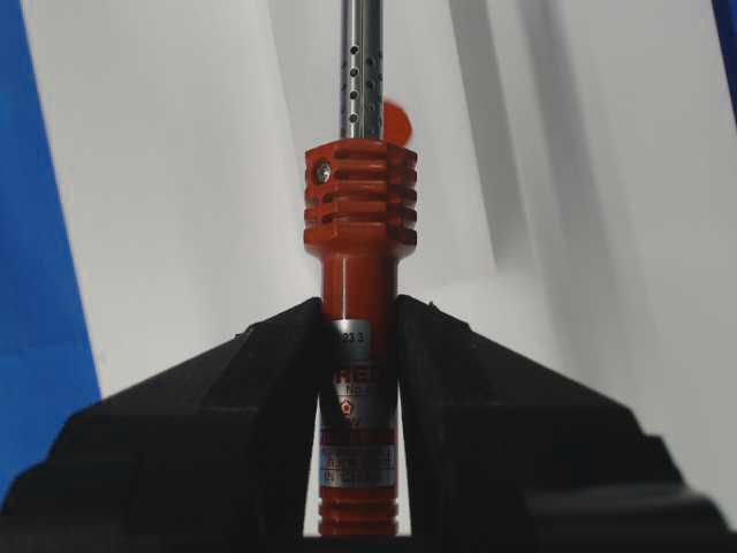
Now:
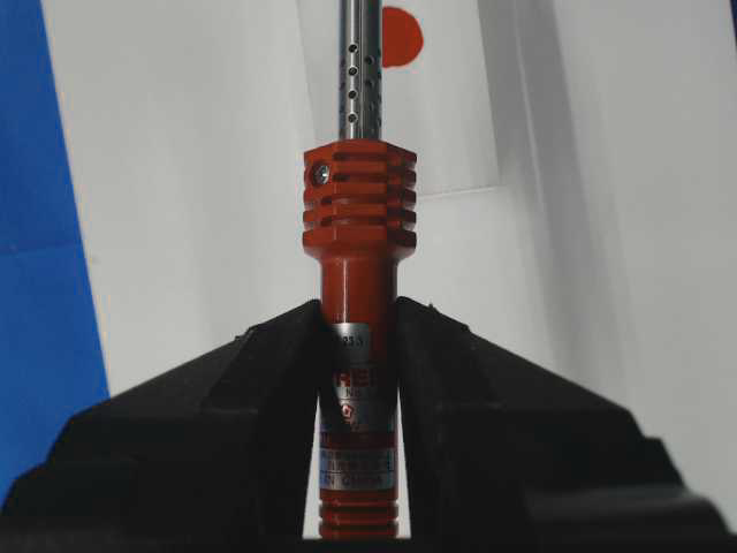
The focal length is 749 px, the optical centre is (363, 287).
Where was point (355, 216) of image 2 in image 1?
moved
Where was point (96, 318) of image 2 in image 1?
hidden
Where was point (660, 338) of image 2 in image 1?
[674, 419]
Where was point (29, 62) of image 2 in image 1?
[35, 163]
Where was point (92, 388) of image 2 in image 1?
hidden
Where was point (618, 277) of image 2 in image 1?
[628, 357]
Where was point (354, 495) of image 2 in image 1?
moved
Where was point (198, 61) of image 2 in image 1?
[197, 157]
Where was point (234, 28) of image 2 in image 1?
[231, 123]
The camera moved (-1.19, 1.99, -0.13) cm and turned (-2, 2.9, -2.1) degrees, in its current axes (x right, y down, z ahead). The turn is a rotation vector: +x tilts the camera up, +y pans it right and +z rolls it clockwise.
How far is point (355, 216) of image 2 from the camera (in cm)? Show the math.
Same point in image 1: it moved, so can't triangulate
Depth: about 15.2 cm
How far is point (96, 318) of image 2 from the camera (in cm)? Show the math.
Same point in image 1: hidden, so can't triangulate
Depth: about 25.4 cm
